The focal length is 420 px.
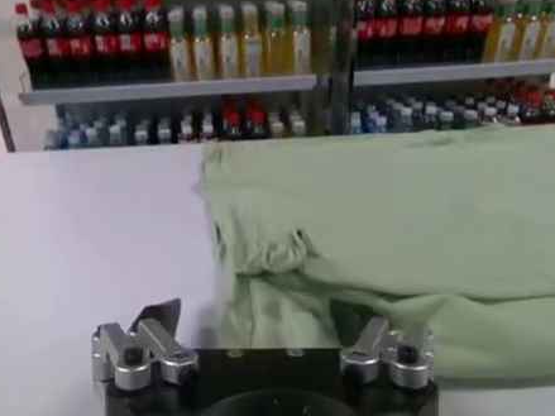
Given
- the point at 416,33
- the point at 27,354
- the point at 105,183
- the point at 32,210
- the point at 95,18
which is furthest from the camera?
the point at 416,33

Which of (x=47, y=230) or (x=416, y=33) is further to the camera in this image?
(x=416, y=33)

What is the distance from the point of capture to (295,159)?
45.1 cm

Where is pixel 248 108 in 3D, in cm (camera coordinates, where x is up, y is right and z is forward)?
(34.2, -10.3, 142.9)

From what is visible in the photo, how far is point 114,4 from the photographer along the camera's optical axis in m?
1.191

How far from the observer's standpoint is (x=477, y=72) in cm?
136.5

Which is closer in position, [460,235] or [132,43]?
[460,235]

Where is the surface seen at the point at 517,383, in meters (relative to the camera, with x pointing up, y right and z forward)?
(-0.082, 0.112, 0.207)

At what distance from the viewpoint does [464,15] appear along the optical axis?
1298 mm

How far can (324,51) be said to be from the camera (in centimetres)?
122.0

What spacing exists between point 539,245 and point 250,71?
42.66 inches

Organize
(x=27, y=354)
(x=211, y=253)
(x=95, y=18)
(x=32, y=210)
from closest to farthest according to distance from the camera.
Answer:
1. (x=27, y=354)
2. (x=211, y=253)
3. (x=32, y=210)
4. (x=95, y=18)

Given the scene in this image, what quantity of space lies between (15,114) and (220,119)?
69.4cm

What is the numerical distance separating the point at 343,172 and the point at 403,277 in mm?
167

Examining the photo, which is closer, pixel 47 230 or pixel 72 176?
pixel 47 230

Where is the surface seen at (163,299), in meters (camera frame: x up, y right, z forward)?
(-0.056, -0.070, 0.250)

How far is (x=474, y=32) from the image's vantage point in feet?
4.369

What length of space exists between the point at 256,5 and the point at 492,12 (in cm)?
71.0

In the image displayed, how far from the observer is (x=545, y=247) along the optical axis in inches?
12.20

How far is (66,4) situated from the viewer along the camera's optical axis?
1189mm

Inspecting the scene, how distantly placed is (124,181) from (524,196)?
362mm

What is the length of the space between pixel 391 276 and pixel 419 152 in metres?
0.233

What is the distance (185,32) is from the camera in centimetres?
120.9
